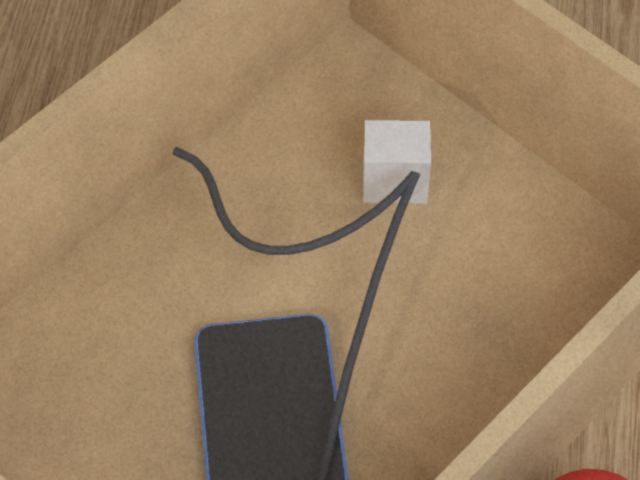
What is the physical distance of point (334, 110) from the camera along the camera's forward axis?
0.986 metres

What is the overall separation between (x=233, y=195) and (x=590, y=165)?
0.211 meters

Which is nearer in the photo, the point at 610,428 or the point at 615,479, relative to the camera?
the point at 615,479

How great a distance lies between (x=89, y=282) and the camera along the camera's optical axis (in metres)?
0.923

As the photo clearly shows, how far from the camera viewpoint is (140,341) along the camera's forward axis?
903mm

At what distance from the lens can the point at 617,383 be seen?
2.847 ft

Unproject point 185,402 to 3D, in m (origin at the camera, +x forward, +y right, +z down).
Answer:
(0.883, -0.074, 0.090)

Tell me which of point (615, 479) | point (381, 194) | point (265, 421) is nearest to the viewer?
point (615, 479)

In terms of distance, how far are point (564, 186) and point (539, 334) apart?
0.102 metres

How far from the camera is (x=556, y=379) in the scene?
759 mm

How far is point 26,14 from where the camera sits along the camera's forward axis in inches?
40.59

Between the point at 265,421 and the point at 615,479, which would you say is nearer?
the point at 615,479

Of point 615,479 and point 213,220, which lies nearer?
point 615,479

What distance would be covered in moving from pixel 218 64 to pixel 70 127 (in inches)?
4.58

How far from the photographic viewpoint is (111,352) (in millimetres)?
900

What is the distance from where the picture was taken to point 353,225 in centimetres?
89.3

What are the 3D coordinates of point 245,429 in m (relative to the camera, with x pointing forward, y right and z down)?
(0.866, -0.040, 0.103)

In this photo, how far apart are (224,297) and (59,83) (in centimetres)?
19.0

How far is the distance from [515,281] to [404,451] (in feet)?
0.412

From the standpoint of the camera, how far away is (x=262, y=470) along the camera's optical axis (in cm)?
85.3

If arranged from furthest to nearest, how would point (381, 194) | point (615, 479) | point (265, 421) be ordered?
point (381, 194), point (265, 421), point (615, 479)

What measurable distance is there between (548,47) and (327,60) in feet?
0.564

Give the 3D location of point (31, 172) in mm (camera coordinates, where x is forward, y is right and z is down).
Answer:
(851, -153, -36)
